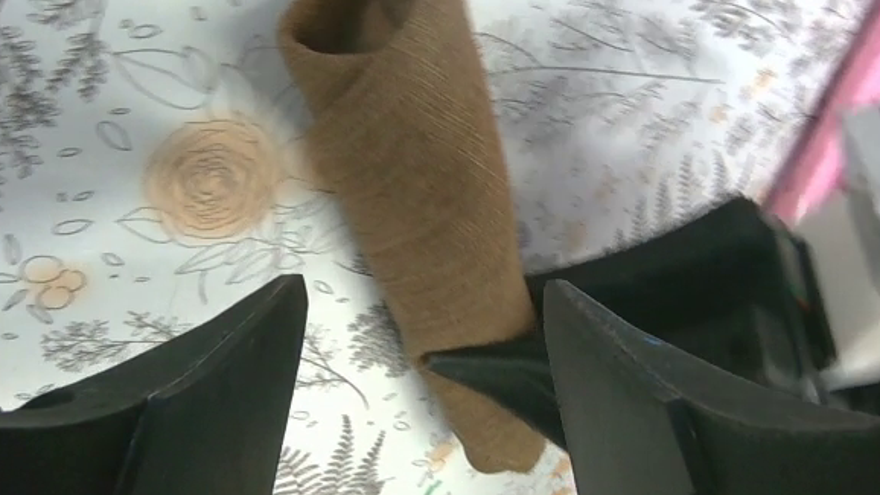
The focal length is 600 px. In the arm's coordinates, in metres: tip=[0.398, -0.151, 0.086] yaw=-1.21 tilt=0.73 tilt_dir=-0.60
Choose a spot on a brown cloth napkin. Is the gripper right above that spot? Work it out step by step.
Brown cloth napkin: pixel (376, 87)
Where the gripper would land: (305, 196)
Offset right in the picture ≈ 0.006 m
Offset up in the picture ≈ 0.044 m
Picture right, in the arm's axes = (cos(yaw), sin(yaw)) = (cos(-1.21), sin(-1.21)) = (0.353, -0.936)
Picture up, in the arm's axes = (-sin(yaw), cos(yaw)) = (0.936, 0.353)
Move = offset right × picture right + offset up × picture up = 0.006 × (0.353, -0.936) + 0.044 × (0.936, 0.353) = (0.043, 0.010) m
Target = tip + move = (0.398, -0.151) + (0.043, 0.010) = (0.441, -0.141) m
Length of the move = √(0.043² + 0.010²) = 0.044 m
Lined up (within 0.02 m)? 0.044 ≥ 0.02, so no
